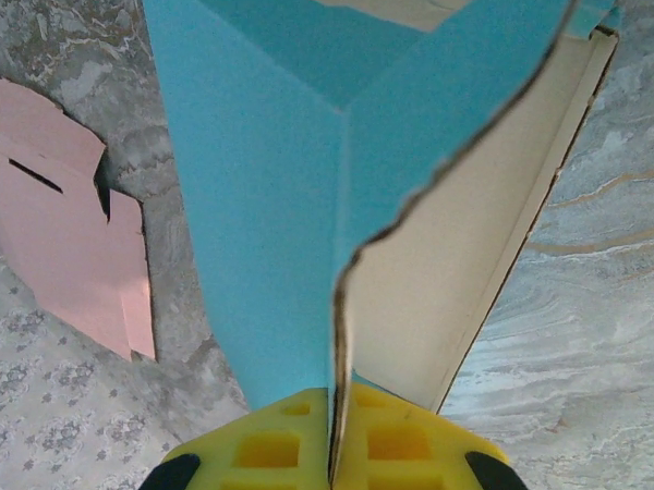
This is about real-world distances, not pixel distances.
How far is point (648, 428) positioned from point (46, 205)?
0.388 m

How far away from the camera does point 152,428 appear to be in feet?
2.136

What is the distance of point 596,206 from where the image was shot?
0.122 meters

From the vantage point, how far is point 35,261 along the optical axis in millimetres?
407

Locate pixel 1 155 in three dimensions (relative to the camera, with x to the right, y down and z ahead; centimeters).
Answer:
(-23.9, -6.6, 30.9)

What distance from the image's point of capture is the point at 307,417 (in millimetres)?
75

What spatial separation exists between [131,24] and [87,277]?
0.256 metres

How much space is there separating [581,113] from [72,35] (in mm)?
244

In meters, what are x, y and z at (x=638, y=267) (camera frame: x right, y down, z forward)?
(0.092, 0.007, 0.124)

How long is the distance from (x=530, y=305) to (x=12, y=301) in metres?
0.772

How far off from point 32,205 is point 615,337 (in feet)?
1.283

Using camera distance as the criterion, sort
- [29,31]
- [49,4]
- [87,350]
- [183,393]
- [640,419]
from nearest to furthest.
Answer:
[640,419] → [49,4] → [29,31] → [183,393] → [87,350]

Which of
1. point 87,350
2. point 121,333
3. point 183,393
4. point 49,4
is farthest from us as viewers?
point 87,350

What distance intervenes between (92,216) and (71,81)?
96mm

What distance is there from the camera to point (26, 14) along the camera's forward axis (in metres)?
0.239

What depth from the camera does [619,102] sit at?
0.106 metres

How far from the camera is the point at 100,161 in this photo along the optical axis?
283 millimetres

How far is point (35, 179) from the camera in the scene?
1.012 ft

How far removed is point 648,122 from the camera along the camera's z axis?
0.104 meters

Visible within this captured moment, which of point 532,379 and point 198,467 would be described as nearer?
point 198,467

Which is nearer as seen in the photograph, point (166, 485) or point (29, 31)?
point (166, 485)

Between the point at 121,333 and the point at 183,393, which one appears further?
the point at 183,393

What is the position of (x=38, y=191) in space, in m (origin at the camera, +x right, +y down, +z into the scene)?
(-0.217, -0.041, 0.317)
